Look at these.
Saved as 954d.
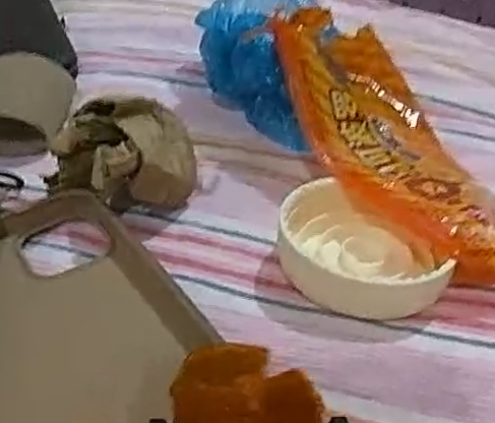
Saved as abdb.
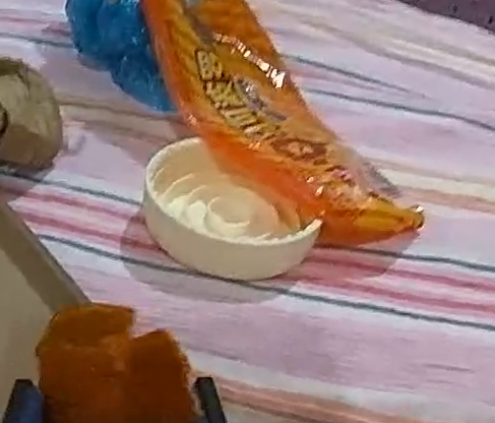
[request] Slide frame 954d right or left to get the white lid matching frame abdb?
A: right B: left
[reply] B
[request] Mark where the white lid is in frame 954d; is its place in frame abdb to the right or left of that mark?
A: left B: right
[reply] A
